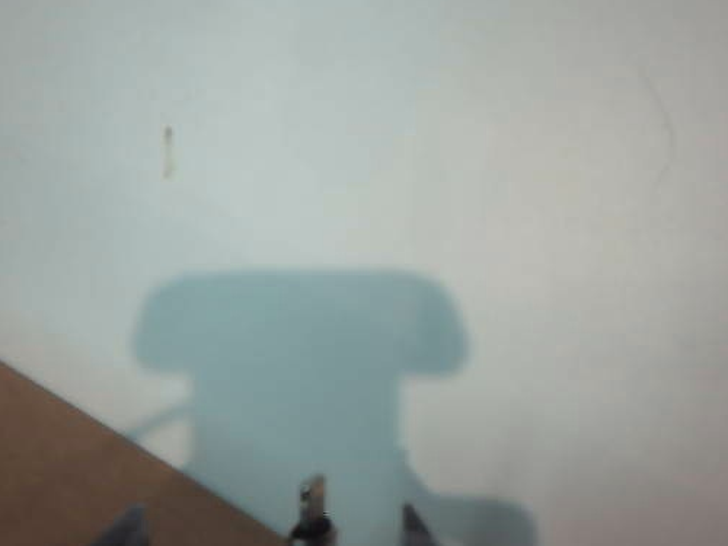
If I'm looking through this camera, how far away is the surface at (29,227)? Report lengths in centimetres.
It's about 19.0 cm away.
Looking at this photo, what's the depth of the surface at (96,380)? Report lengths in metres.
About 0.186 m from the camera.
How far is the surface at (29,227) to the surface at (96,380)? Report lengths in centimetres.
Just about 4.9 cm.
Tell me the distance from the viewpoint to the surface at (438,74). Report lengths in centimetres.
Close to 16.8 cm.
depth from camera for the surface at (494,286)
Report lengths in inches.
Its depth is about 6.5 in.
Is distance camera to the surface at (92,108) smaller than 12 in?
yep
